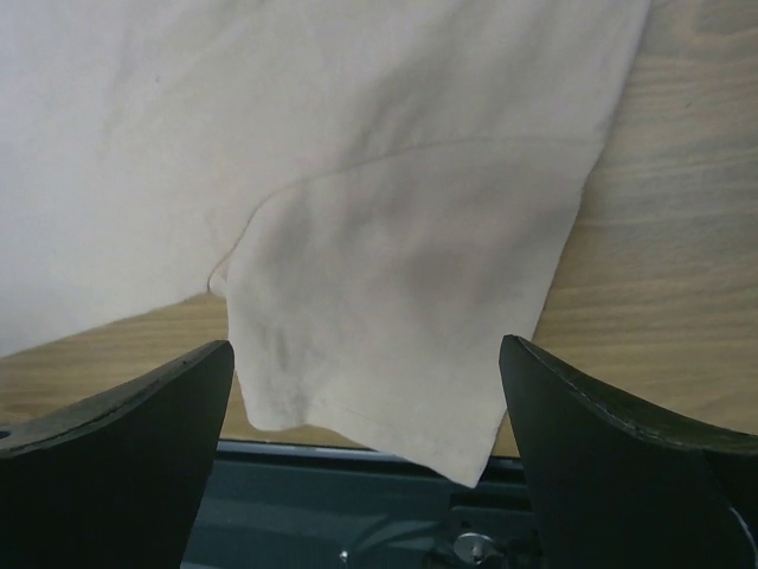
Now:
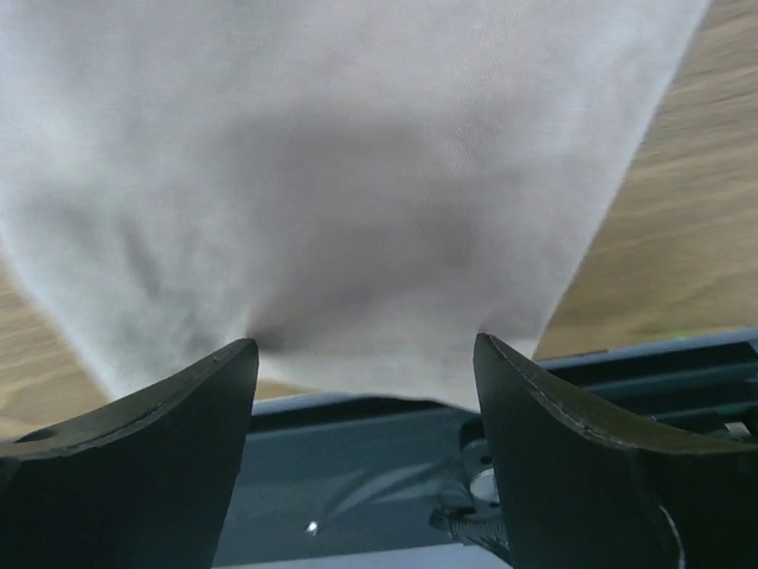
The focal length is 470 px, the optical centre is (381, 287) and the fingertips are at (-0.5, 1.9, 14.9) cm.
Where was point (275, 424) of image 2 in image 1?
[329, 466]
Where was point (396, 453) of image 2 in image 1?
[406, 506]
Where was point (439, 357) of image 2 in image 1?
[446, 439]
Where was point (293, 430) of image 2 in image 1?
[340, 472]
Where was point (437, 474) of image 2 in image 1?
[433, 532]
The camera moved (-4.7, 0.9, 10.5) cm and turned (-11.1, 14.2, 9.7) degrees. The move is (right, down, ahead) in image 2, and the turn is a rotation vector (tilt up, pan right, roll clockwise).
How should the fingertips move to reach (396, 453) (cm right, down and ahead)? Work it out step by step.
Same point in image 1: (406, 506)
Lens distortion: small
With the camera's turn undone = (406, 506) rotated by (11.1, -14.2, -9.7) degrees = (318, 407)
Shift in x = 318 - 396 = -78 px
Pixels from centre = 318 - 381 = -63 px
Depth = (focal length * move right - pixels from centre * move ahead) / shift = (470 * (-4.7) - (-63) * 10.5) / (-78) = (-2209 - (-661.5)) / (-78) = -1547.5 / (-78) = 19.8 cm
Right of the camera = (x - centre x) * depth / focal length = (396 - 381) * 19.8 / 470 = 0.6 cm
Down from the camera = (y - centre y) * depth / focal length = (453 - 287) * 19.8 / 470 = 7.0 cm
Offset = (right, down, depth) - fingertips = (0.6, 7.0, 19.8) - (-0.5, 1.9, 14.9) = (1.1, 5.1, 4.9) cm
Is that point where the fingertips would close? no
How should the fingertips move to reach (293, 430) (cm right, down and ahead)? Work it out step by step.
Same point in image 1: (340, 472)
Lens distortion: small
With the camera's turn undone = (340, 472) rotated by (11.1, -14.2, -9.7) degrees = (248, 393)
Shift in x = 248 - 293 = -45 px
Pixels from centre = 248 - 381 = -133 px
Depth = (focal length * move right - pixels from centre * move ahead) / shift = (470 * (-4.7) - (-133) * 10.5) / (-45) = (-2209 - (-1396.5)) / (-45) = -812.5 / (-45) = 18.1 cm
Right of the camera = (x - centre x) * depth / focal length = (293 - 381) * 18.1 / 470 = -3.4 cm
Down from the camera = (y - centre y) * depth / focal length = (430 - 287) * 18.1 / 470 = 5.5 cm
Offset = (right, down, depth) - fingertips = (-3.4, 5.5, 18.1) - (-0.5, 1.9, 14.9) = (-2.9, 3.6, 3.2) cm
Is that point where the fingertips would close? no
